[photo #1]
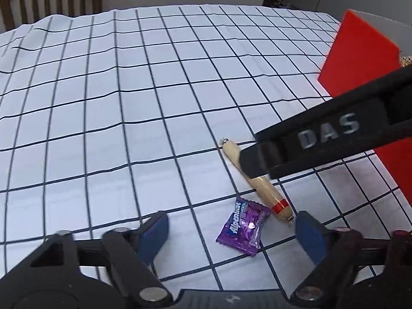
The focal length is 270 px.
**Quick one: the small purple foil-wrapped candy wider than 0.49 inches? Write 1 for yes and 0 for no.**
1

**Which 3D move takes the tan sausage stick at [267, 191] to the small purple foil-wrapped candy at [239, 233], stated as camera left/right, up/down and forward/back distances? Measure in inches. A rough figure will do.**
Left by 1 inch / down by 1 inch / back by 1 inch

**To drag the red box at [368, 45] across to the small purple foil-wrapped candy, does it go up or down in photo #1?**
Down

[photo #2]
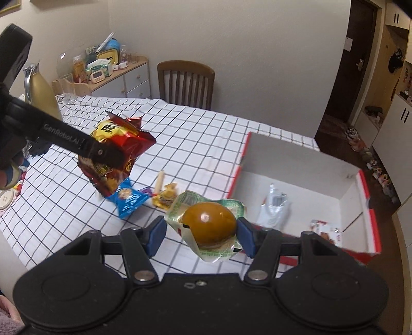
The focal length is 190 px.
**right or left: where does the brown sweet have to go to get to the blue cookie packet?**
Left

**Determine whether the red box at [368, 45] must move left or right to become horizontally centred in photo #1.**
Left

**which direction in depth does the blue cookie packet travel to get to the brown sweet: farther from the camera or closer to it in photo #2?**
Closer

